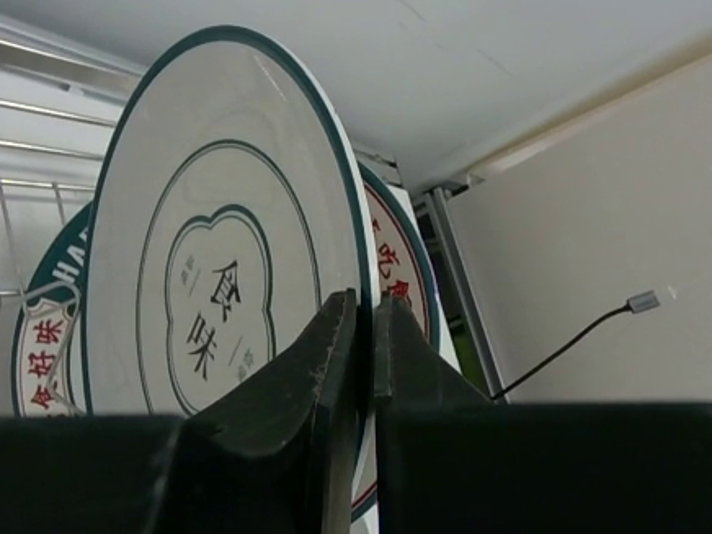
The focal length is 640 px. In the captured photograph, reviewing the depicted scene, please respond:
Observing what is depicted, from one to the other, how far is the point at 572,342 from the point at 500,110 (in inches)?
12.03

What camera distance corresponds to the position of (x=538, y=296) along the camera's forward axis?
33.84 inches

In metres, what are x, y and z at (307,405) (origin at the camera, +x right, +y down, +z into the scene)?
(-0.006, 0.018, 0.085)

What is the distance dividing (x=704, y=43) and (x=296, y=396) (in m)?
0.840

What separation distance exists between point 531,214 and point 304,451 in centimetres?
84.9

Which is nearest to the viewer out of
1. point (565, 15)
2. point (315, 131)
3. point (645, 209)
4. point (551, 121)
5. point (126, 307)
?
point (315, 131)

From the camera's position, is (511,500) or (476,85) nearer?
(511,500)

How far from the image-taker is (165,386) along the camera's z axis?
21.5 cm

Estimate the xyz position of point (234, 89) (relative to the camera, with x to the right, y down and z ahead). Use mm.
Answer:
(-35, -52, 186)

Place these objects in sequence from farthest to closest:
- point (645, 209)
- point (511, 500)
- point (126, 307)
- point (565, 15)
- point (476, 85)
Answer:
point (645, 209) > point (476, 85) > point (565, 15) > point (126, 307) > point (511, 500)

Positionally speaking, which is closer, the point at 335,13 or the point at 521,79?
the point at 335,13

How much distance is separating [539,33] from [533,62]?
54 millimetres

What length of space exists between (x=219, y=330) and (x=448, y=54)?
1.715 ft

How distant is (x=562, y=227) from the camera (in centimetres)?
84.5

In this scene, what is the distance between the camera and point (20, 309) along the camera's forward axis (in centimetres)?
32.4

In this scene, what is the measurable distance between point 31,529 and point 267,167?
153 mm

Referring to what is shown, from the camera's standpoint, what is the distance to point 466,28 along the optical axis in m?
0.606

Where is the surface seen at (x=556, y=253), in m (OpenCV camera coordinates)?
(0.270, -0.018, 0.849)

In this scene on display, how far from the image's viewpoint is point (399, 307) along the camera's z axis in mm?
134

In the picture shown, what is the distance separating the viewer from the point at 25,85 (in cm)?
40.5

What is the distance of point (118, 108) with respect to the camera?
455 mm

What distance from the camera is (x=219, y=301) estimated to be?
0.648 ft

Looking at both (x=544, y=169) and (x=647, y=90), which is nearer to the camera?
(x=647, y=90)
